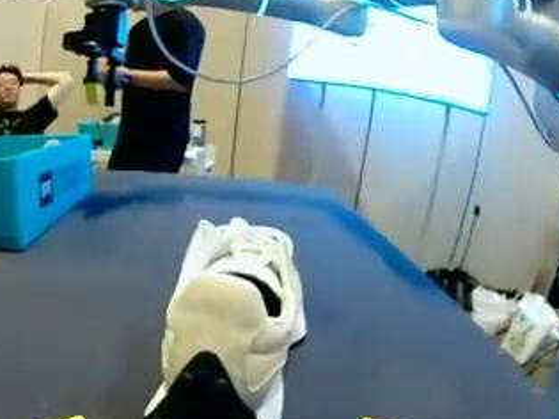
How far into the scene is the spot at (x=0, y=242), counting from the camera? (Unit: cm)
43.7 centimeters
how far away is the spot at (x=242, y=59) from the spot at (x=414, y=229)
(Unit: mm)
1563 millimeters
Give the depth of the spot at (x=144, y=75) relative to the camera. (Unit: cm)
125.6 centimeters
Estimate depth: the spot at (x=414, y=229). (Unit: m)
2.449 meters
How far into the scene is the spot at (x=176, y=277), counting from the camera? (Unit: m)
0.450 meters
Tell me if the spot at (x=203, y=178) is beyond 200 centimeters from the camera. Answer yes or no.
No
